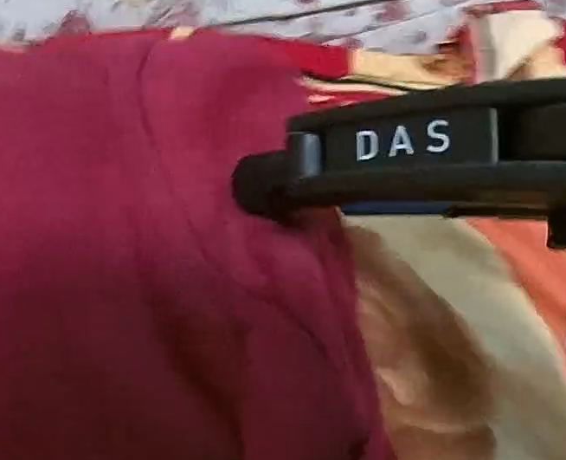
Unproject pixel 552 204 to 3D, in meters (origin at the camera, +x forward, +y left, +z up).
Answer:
(0.092, -0.050, 0.007)

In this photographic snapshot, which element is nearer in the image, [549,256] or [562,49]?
[549,256]

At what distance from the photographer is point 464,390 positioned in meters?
0.210

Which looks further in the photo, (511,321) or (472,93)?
(511,321)

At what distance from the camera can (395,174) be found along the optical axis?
3.85 inches

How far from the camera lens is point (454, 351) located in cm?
22.5

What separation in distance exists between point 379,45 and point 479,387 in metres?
0.319

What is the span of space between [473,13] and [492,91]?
0.428 meters

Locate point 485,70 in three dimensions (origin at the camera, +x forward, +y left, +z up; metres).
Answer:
(0.425, -0.170, 0.144)

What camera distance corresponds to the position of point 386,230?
11.04 inches

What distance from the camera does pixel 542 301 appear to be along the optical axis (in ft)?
0.848

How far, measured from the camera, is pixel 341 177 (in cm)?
10.5

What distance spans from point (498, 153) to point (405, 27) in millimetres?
398

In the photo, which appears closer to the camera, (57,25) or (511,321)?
(511,321)

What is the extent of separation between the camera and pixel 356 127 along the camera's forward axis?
10.4 cm

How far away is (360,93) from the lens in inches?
16.07

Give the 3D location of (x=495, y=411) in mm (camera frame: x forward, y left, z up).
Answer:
(205, -91, -75)

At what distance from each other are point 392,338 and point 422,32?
328 mm

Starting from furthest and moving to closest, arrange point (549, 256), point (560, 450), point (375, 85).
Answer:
point (375, 85), point (549, 256), point (560, 450)

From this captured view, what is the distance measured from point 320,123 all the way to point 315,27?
13.00 inches

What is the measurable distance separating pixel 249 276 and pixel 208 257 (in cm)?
1.2

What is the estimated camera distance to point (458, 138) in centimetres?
8.9

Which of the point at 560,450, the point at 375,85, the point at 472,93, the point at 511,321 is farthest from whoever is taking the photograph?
the point at 375,85
